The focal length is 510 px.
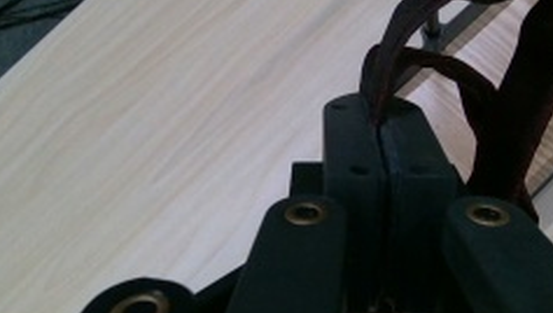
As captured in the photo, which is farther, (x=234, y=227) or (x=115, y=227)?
(x=115, y=227)

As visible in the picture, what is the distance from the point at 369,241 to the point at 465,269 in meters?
0.021

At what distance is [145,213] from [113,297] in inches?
11.23

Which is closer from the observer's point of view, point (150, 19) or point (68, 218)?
point (68, 218)

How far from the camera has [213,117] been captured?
34.6 cm

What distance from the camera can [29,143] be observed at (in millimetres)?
400

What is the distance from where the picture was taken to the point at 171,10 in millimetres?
392

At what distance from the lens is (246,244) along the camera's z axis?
1.015 feet

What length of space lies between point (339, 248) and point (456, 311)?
0.024 metres

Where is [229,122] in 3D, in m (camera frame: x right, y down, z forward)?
(-0.030, -0.023, 0.340)

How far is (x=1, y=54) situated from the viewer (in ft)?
4.631

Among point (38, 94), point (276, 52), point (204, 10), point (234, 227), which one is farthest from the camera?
point (38, 94)

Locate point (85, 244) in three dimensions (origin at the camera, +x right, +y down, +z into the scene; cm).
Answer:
(-12.5, 5.7, 35.3)

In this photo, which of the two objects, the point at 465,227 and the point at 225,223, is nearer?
the point at 465,227

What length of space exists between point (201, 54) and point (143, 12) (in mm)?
71

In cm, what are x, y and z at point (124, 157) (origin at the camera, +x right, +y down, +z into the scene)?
(-10.3, 0.0, 36.3)

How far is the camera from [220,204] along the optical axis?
0.324 m

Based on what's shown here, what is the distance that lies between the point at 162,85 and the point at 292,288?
0.327m

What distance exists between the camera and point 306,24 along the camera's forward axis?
1.124 feet

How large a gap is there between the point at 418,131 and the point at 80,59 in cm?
36.6

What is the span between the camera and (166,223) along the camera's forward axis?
334mm

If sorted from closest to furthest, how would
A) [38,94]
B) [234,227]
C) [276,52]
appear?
[234,227] < [276,52] < [38,94]

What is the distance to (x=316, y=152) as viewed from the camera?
1.020 ft
